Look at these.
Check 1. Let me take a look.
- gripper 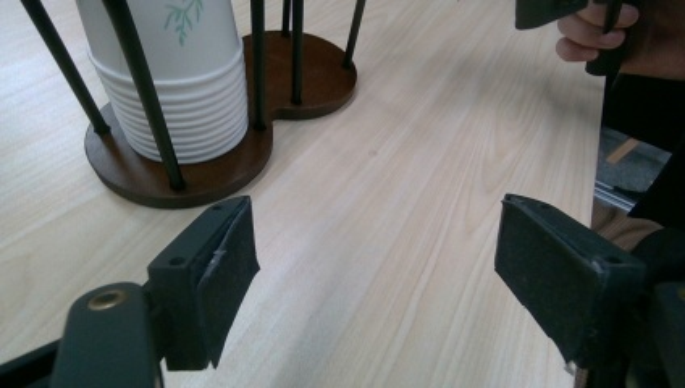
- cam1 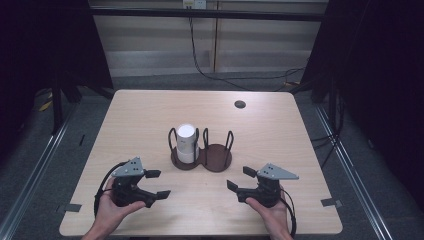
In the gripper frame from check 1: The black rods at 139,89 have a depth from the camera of 5.3 inches.
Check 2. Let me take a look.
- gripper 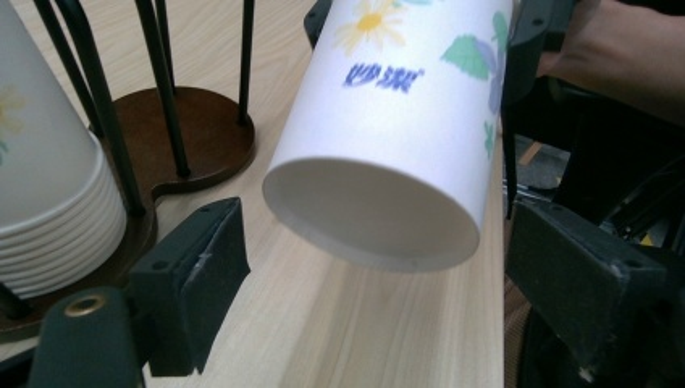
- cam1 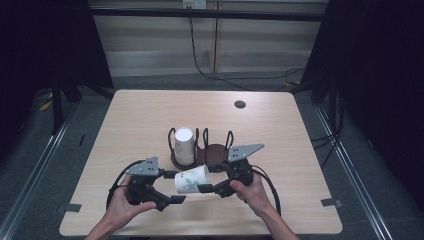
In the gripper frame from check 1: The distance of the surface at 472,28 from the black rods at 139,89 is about 14.6 inches.
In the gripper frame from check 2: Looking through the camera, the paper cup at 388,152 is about 2.8 inches away.
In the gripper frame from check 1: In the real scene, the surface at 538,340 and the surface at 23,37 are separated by 15.8 inches, point to point.
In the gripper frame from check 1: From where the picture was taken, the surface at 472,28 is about 15.4 inches away.
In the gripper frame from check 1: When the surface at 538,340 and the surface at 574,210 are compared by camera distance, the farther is the surface at 574,210.
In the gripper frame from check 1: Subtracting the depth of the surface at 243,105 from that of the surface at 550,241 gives -4.8 inches.
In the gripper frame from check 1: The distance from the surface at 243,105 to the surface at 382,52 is 7.1 inches.
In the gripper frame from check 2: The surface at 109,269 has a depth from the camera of 6.7 inches.
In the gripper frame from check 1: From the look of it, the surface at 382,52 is 13.0 inches from the camera.
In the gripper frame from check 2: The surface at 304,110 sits 3.3 inches from the camera.
